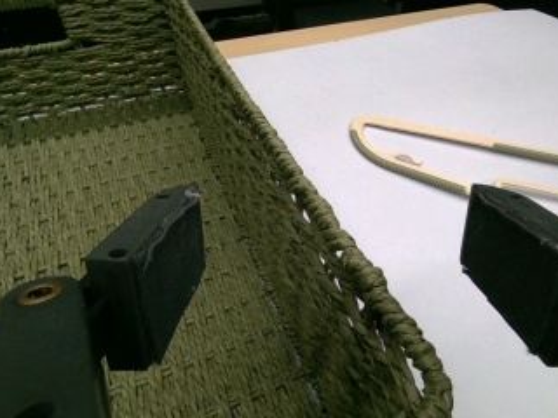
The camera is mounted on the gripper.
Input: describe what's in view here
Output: A green woven basket takes up the left side and appears empty in the part we can see. To its right, a thin cream hanger with grey-green strips along parts of it lies on a white surface. The two dark gripper jaws are open, one over the basket and one over the white surface.
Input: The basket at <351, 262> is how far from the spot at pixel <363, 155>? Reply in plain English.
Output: That's roughly 233 millimetres.
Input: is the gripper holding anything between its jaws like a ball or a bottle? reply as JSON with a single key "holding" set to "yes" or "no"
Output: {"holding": "no"}
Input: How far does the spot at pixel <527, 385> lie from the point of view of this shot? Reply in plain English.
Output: Looks like 196 millimetres.
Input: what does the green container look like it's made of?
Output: woven cord or plant fiber
